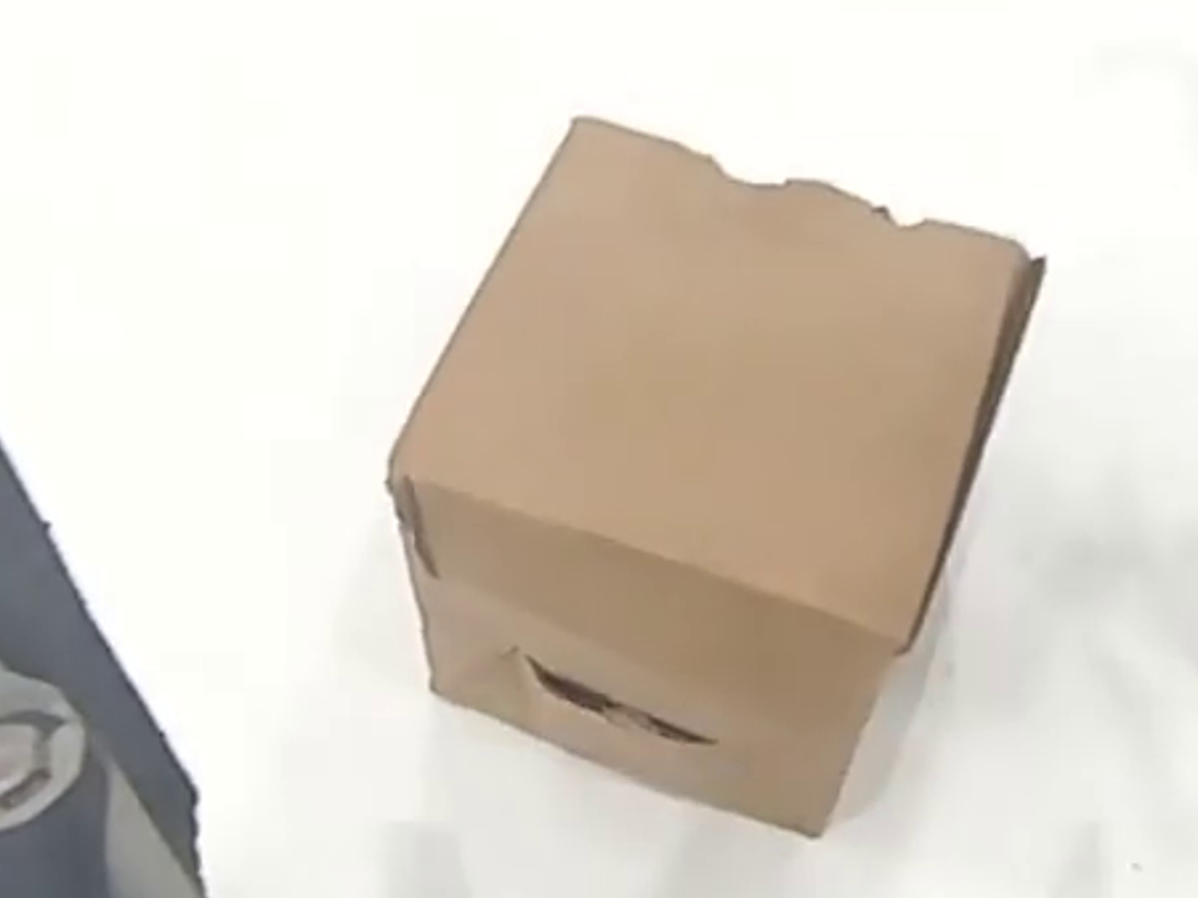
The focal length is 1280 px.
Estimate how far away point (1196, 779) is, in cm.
24.5
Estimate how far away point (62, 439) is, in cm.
27.5
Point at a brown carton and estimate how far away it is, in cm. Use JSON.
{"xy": [684, 458], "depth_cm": 18.1}
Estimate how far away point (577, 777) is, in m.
0.240
